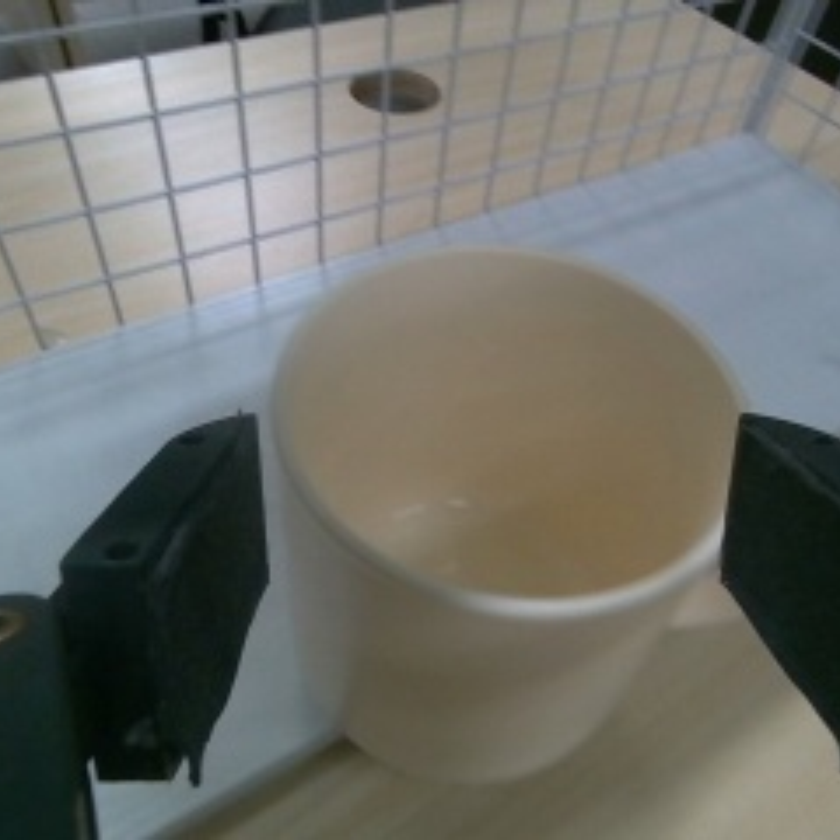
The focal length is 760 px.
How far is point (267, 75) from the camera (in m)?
0.412
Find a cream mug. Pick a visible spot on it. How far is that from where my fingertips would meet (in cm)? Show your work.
Where the fingertips would meet: pixel (485, 470), depth: about 11.4 cm
Cream mug: pixel (505, 411), depth: about 19.9 cm
Ahead = object depth - fingertip depth = 19.9 - 11.4 = 8.5 cm
Right of the fingertips: about 1.3 cm
Down from the fingertips: about -1.0 cm
Straight-line distance = sqrt(ahead^2 + right^2 + down^2) = sqrt(8.5^2 + 1.3^2 + (-1.0)^2) = 8.7 cm
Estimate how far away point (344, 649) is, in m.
0.151
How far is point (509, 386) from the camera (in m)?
0.195
